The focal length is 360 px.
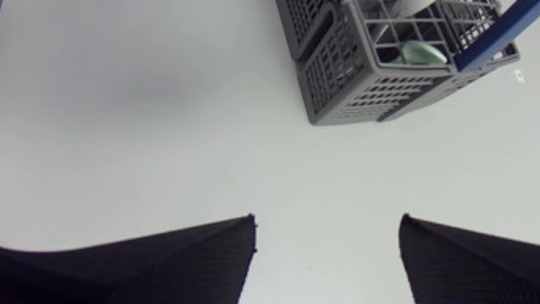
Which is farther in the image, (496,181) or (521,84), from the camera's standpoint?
(521,84)

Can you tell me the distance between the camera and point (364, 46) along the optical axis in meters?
0.193

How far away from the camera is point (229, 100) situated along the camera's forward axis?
296 mm

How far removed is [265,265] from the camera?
27.0 cm

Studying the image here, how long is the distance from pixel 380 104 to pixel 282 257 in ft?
0.472

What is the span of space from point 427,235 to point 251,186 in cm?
20.3

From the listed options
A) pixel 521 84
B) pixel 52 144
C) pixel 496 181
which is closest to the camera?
pixel 52 144

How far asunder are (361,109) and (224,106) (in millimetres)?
112

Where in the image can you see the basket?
(378, 8)

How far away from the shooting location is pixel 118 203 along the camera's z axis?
0.257 m

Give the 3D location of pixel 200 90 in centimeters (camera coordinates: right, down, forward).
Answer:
(-5.9, -5.0, 29.2)

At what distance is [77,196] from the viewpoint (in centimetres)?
25.1

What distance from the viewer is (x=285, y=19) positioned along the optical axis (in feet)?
1.026

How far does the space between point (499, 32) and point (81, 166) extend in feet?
1.003

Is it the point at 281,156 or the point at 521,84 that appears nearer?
the point at 281,156

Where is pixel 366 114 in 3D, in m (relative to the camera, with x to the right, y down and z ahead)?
(0.080, -0.032, 0.292)

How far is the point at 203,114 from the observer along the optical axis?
288 millimetres

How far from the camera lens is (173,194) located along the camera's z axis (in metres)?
0.268
